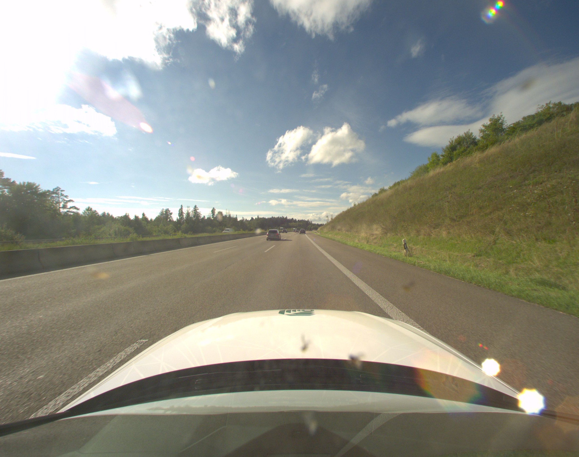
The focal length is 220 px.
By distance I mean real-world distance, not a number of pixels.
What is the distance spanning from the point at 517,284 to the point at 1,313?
35.6 feet

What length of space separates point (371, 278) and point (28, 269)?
12.8 m

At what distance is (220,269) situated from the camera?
841 cm

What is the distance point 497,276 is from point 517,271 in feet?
6.96

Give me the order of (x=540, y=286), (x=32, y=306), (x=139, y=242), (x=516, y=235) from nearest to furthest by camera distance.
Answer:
(x=32, y=306) < (x=540, y=286) < (x=516, y=235) < (x=139, y=242)

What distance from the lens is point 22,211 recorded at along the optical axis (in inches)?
1817

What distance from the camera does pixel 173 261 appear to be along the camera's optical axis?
34.7 feet

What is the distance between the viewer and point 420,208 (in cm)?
2004

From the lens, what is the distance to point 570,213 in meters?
7.44

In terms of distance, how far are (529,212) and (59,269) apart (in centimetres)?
1974

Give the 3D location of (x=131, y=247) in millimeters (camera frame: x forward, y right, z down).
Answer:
(13887, -10420, 1295)

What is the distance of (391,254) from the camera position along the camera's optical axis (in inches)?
436

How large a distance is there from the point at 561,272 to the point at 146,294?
1115 cm

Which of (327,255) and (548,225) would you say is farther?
(327,255)

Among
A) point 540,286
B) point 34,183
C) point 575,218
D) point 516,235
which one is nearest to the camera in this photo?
point 540,286

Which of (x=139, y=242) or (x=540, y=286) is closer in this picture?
(x=540, y=286)

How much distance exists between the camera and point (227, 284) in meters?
5.98

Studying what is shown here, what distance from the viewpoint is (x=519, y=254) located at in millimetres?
7866

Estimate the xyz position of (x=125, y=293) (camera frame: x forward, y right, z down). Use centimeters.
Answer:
(527, -409, 160)

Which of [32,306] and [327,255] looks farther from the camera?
[327,255]

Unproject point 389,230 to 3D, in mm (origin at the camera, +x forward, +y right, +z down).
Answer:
(20581, 9122, 347)

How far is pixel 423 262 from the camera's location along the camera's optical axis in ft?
27.7

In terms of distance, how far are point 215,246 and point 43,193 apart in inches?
2306
